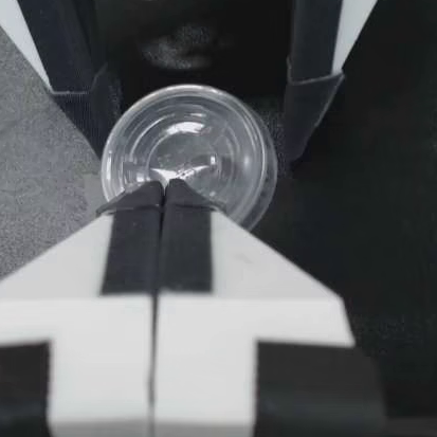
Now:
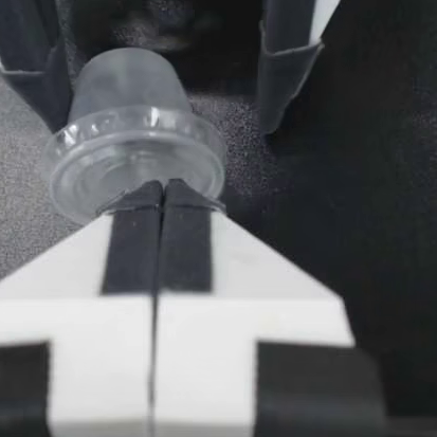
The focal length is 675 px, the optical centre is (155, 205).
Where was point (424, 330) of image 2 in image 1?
[433, 393]
